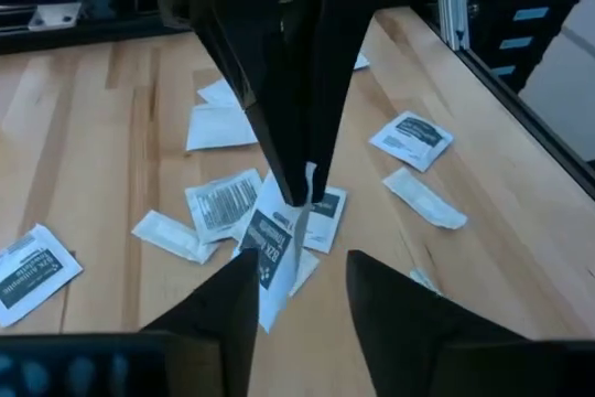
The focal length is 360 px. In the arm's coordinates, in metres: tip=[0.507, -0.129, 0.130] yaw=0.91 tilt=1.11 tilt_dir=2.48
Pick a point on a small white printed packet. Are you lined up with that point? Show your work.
Small white printed packet: at (278, 248)
Where the gripper would land if lowered straight down: (304, 275)
Offset right in the picture ≈ -0.008 m
Offset up in the picture ≈ 0.008 m
Picture right, in the arm's axes = (cos(yaw), sin(yaw)) = (cos(0.91), sin(0.91)) = (0.614, 0.790)
Picture up, in the arm's axes = (-sin(yaw), cos(yaw)) = (-0.790, 0.614)
Move = offset right × picture right + offset up × picture up = -0.008 × (0.614, 0.790) + 0.008 × (-0.790, 0.614) = (-0.011, -0.001) m
Target = tip + move = (0.507, -0.129) + (-0.011, -0.001) = (0.496, -0.130) m
Length of the move = √((-0.011)² + (-0.001)²) = 0.011 m
Lined up (within 0.02 m)? 0.011 < 0.02, so yes
